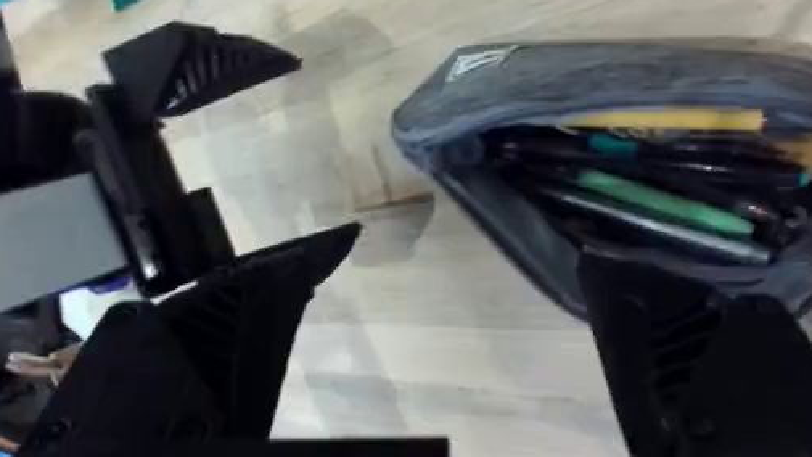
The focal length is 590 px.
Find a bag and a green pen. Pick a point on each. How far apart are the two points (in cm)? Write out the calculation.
Bag: pixel (502, 86), depth: about 26.2 cm
Green pen: pixel (709, 218), depth: about 26.8 cm
Gap in the image plane: about 11.2 cm
Depth gap = 26.8 - 26.2 = 0.6 cm
Distance = sqrt(gap in the image plane^2 + depth gap^2) = sqrt(11.2^2 + 0.6^2) = 11.2 cm
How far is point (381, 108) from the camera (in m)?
0.413
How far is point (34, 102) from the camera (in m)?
0.386
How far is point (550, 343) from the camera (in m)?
0.374
